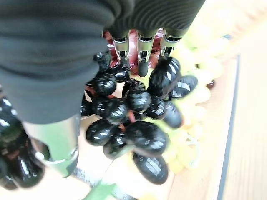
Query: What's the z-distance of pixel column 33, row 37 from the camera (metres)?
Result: Roughly 0.03m.
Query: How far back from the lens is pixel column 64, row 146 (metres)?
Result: Somewhere near 0.05m.
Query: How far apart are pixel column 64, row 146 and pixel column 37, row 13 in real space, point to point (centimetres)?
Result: Straight line: 4cm.
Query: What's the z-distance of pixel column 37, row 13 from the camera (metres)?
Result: Looks like 0.03m.
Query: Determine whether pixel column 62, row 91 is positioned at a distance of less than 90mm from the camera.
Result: Yes.
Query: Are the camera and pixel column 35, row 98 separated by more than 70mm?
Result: No.
